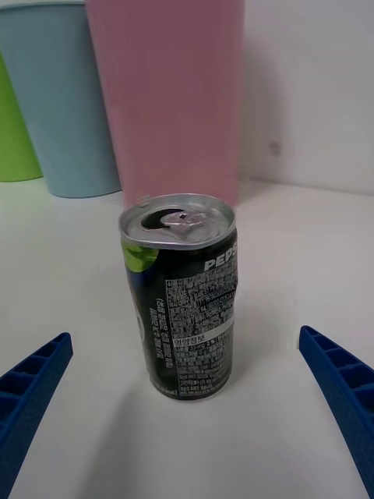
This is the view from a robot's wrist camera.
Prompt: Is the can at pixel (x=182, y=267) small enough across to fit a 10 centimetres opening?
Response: Yes.

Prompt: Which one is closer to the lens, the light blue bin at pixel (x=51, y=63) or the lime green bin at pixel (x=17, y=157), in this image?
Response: The light blue bin.

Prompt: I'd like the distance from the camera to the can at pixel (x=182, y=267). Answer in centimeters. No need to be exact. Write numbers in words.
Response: Twelve centimetres.

